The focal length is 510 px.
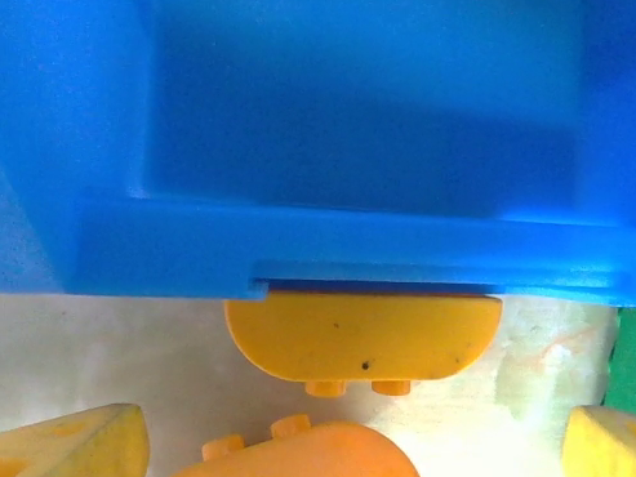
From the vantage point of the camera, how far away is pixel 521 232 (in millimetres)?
92

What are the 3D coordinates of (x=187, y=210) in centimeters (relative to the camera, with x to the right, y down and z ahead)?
(-2.0, -0.4, 8.1)

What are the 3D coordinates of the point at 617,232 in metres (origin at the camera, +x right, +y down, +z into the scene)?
(0.059, -0.001, 0.095)

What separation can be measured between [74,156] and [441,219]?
6.1cm

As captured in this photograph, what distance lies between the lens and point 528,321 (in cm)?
15.2

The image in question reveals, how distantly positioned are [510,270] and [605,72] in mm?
87

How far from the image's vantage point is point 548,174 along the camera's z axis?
0.493 feet

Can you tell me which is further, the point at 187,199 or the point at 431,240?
the point at 187,199

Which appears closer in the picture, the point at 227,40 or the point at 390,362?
the point at 390,362

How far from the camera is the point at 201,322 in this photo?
0.135m

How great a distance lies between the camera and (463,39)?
0.147 m

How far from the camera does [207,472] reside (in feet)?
0.361

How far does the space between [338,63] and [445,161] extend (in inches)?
1.62

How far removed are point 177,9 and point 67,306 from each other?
81 mm

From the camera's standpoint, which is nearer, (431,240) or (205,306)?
(431,240)

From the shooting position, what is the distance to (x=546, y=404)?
0.153 meters

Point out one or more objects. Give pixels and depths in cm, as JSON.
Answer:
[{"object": "blue tray", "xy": [363, 246], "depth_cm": 8.6}]

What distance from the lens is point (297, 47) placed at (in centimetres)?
13.9
